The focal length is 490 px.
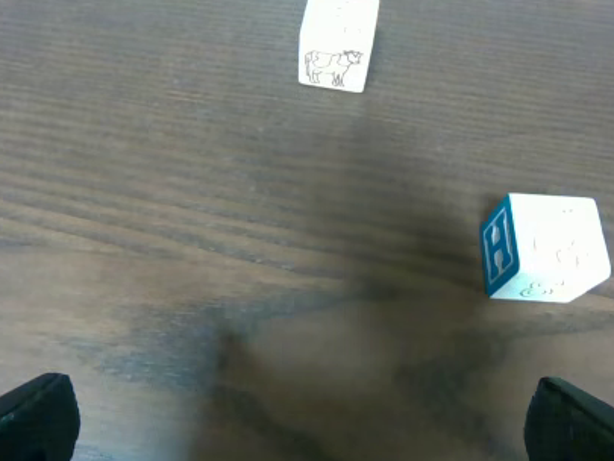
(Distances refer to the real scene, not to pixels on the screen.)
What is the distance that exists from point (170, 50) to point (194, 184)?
7.5 cm

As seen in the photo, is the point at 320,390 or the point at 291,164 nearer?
the point at 320,390

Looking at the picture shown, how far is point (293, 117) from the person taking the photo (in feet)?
0.725

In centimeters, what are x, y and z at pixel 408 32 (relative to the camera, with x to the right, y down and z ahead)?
(5.0, -9.9, 24.6)

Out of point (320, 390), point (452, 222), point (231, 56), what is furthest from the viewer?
point (231, 56)

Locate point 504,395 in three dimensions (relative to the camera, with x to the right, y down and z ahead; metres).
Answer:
(0.070, 0.059, 0.177)

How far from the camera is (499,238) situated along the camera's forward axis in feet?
0.588

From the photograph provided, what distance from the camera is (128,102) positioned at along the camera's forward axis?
8.70 inches

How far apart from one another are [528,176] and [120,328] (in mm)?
178

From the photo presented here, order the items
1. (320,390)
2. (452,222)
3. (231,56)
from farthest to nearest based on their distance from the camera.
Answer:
1. (231,56)
2. (452,222)
3. (320,390)

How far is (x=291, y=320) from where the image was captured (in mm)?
184

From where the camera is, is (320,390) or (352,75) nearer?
(320,390)

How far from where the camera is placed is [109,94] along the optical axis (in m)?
0.222

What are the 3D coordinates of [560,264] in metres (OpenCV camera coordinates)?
(0.084, 0.011, 0.164)

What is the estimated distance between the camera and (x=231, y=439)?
16.7 cm

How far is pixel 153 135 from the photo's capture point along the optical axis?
0.214 m

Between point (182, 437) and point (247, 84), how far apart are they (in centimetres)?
15.2

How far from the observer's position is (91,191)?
20.2cm

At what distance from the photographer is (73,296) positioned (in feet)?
0.603

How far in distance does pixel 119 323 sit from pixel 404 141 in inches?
5.50

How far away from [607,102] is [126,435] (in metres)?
0.251

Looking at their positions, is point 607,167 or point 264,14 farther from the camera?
point 264,14

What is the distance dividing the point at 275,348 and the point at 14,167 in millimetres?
135
